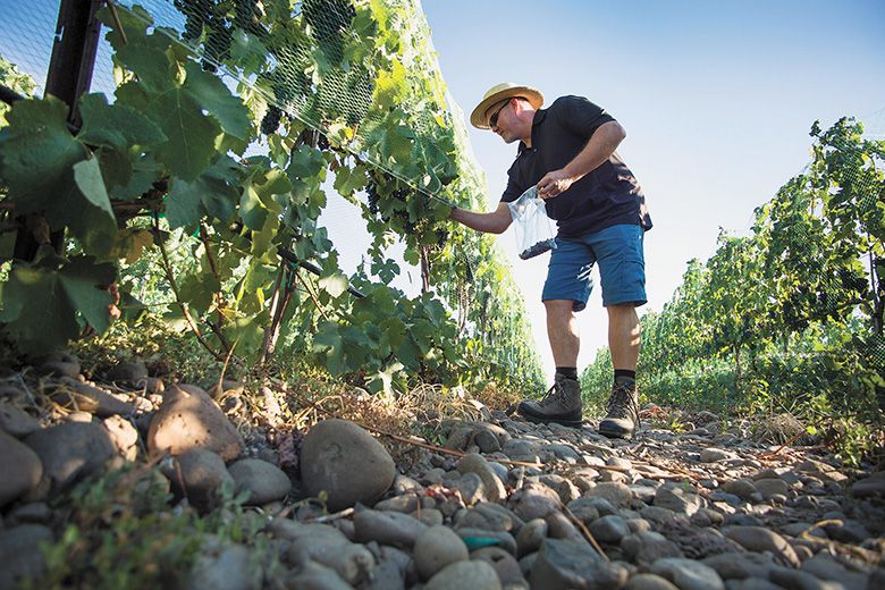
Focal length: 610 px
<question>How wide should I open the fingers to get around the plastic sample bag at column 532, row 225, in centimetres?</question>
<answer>17 centimetres</answer>
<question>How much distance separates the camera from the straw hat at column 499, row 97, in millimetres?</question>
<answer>2793 millimetres</answer>
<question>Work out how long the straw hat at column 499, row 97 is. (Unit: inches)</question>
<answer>12 inches</answer>
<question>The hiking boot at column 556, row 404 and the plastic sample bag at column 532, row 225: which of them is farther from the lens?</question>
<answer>the plastic sample bag</answer>
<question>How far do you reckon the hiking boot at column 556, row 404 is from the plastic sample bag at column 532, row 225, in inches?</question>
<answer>37 inches</answer>
